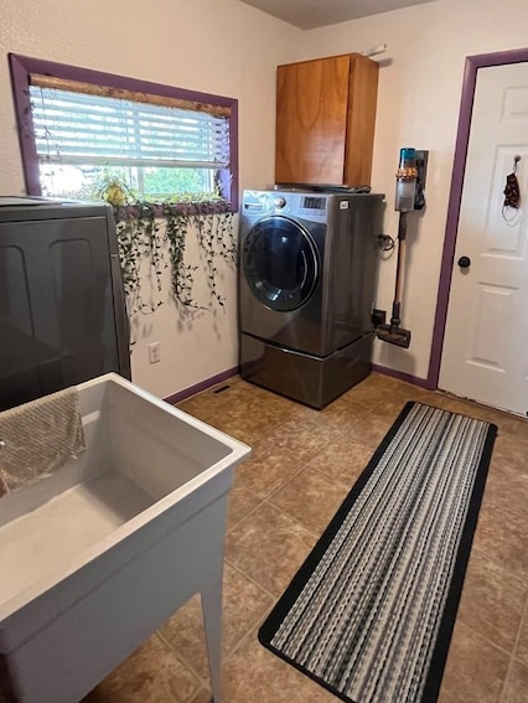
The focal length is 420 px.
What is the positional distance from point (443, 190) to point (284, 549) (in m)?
2.19

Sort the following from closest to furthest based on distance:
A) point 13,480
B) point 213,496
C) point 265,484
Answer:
1. point 213,496
2. point 13,480
3. point 265,484

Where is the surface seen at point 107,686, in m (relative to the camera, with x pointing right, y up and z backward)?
(-0.45, -0.95, -1.39)

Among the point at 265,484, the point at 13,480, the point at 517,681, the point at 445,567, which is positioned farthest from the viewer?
the point at 265,484

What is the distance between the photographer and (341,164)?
2477 millimetres

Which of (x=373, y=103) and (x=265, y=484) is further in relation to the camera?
(x=373, y=103)

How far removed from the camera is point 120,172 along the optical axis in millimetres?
2130

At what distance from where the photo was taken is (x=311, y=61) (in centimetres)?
243

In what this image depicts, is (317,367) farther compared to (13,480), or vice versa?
(317,367)

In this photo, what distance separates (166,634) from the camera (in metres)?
1.55

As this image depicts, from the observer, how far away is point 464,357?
2.76 m

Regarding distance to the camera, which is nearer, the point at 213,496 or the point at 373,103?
the point at 213,496

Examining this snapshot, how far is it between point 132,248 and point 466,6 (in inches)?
90.8

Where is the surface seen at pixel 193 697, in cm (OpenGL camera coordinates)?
(-19, -96, -136)

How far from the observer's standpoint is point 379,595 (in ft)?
5.31

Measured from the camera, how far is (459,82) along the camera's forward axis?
2.25 metres

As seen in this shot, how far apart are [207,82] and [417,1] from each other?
1.33m

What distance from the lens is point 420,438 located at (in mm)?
2469

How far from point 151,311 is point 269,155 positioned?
1381 mm

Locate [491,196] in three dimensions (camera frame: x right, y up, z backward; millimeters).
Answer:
(1350, 929, -2347)

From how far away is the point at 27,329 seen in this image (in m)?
1.25

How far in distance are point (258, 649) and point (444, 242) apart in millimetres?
2298

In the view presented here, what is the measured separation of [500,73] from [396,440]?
7.01 feet
